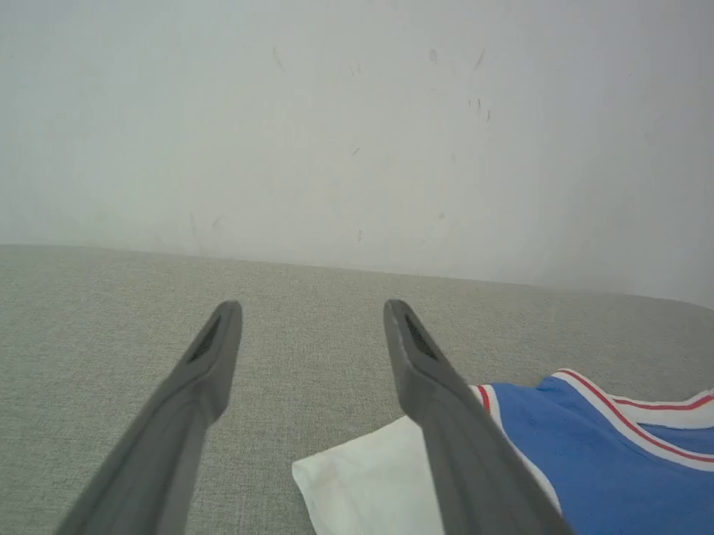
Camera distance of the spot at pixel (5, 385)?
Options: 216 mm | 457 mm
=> 216 mm
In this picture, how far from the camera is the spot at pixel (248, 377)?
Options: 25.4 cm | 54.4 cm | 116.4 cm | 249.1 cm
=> 25.4 cm
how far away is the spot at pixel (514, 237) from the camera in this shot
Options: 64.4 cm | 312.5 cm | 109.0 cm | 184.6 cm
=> 64.4 cm
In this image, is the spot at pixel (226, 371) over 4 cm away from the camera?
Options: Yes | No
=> Yes
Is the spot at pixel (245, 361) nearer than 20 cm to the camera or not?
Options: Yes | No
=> No
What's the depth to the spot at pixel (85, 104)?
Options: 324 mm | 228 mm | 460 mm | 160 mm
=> 460 mm
